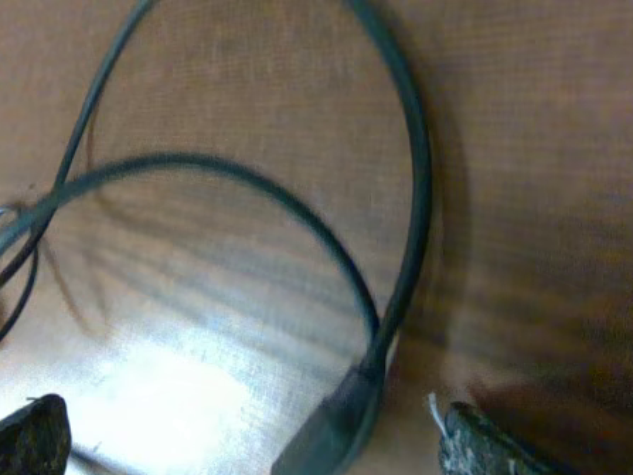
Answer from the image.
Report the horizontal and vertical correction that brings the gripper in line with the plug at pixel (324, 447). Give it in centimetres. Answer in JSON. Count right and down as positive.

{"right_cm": 1.7, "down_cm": 2.3}

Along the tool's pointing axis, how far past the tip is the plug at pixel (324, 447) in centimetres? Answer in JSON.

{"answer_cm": 1.4}

